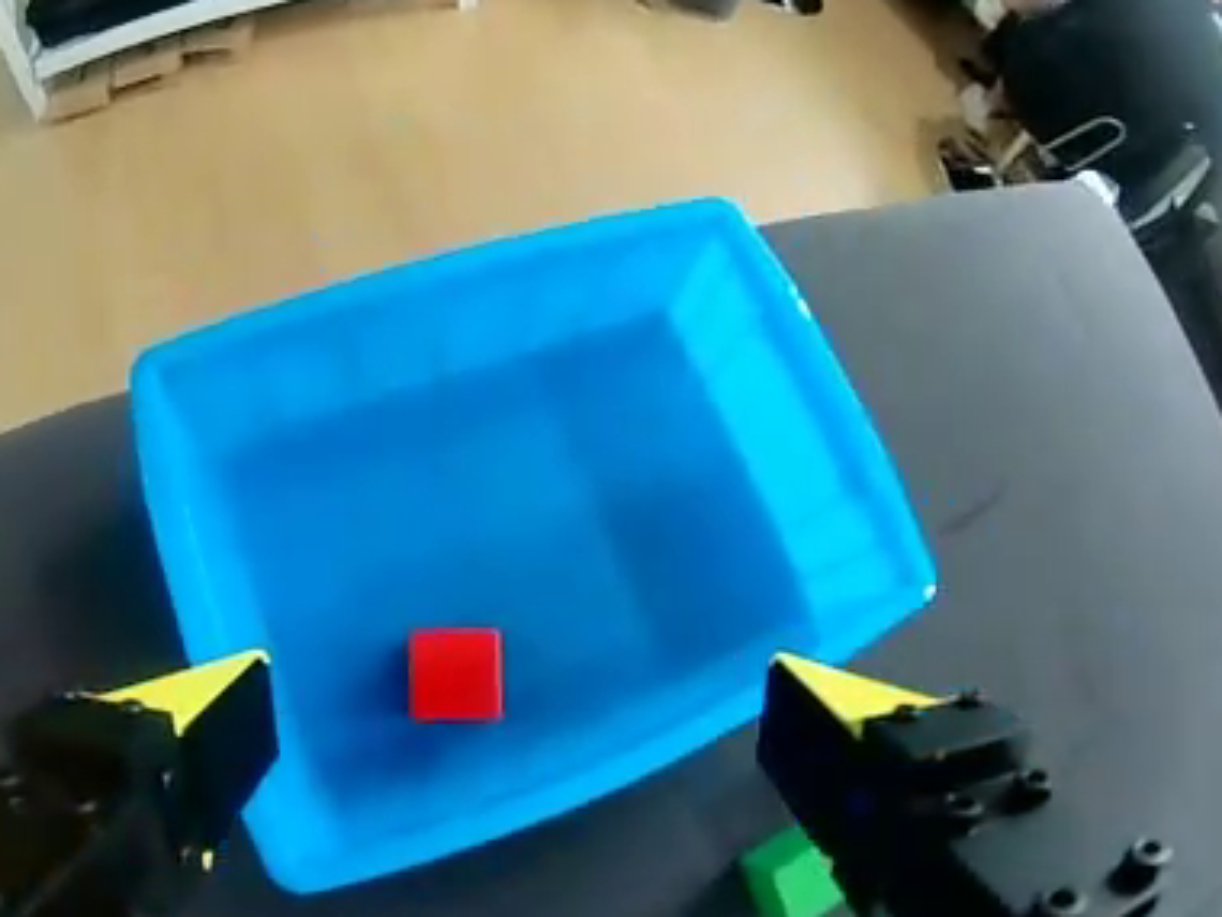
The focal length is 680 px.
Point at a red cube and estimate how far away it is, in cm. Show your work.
Pixel: (451, 674)
Opposite edges: (406, 675), (503, 675)
Size in the image = 503 - 406 = 97 px
Real size: about 3.0 cm
Depth = focal length * real size / size in the image = 680 * 3.0 / 97 = 21.0 cm
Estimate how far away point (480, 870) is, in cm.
20.5
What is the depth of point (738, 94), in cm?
146.2
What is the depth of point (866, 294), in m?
0.329
